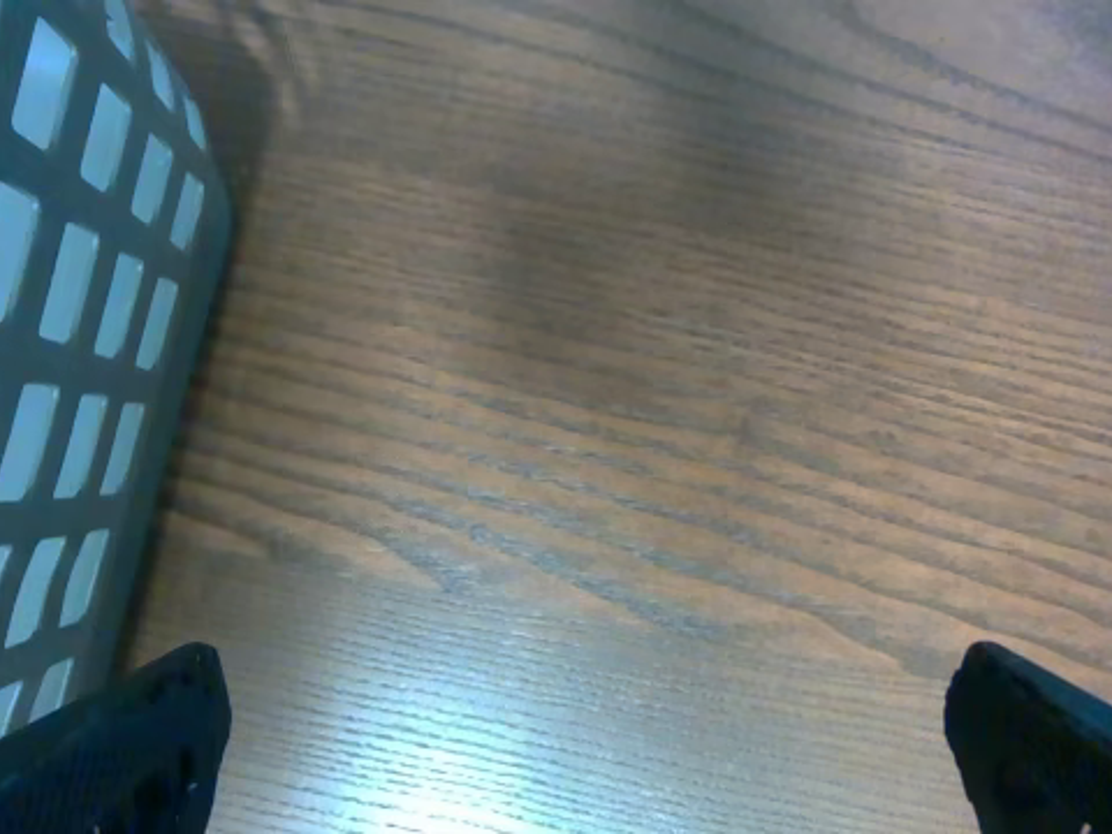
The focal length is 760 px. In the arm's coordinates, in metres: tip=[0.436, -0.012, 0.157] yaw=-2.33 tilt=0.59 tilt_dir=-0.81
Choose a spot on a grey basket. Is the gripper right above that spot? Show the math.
Grey basket: pixel (35, 200)
Going straight down, the gripper lands at: (565, 581)
Gap right in the image ≈ -0.108 m
Gap up in the image ≈ 0.083 m
Image right, in the arm's axes = (cos(yaw), sin(yaw)) = (cos(-2.33), sin(-2.33)) = (-0.688, -0.725)
Image up, in the arm's axes = (-sin(yaw), cos(yaw)) = (0.725, -0.688)
Move = gap right · image right + gap up · image up = -0.108 · (-0.688, -0.725) + 0.083 · (0.725, -0.688) = (0.134, 0.021) m
Target = tip + move = (0.436, -0.012) + (0.134, 0.021) = (0.570, 0.009) m
Length of the move = √(0.134² + 0.021²) = 0.136 m
Lined up (within 0.02 m)? 0.136 ≥ 0.02, so no
